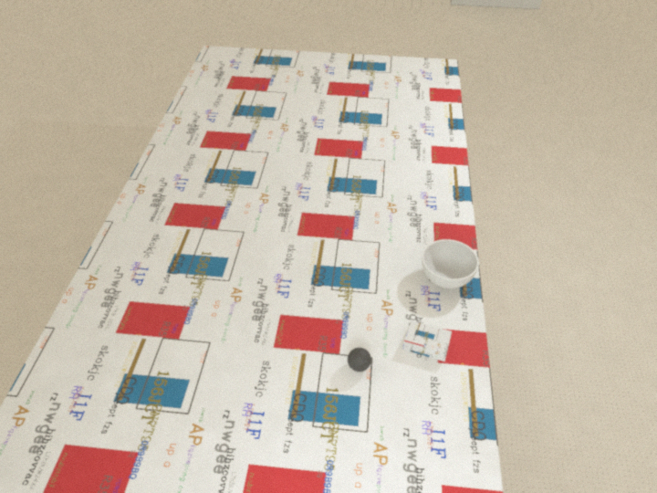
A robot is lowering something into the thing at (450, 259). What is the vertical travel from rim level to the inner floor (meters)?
0.053 meters.
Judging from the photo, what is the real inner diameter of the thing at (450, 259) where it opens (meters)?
0.105 meters.
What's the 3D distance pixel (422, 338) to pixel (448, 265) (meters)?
0.206 meters.
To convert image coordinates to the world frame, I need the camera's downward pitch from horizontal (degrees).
45°.
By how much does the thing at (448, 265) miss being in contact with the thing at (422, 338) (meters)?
0.084 meters.
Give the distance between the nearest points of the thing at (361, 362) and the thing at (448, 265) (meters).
0.207 meters.
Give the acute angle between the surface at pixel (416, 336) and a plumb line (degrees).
70°.
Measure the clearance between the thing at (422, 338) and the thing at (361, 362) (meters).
0.068 meters.
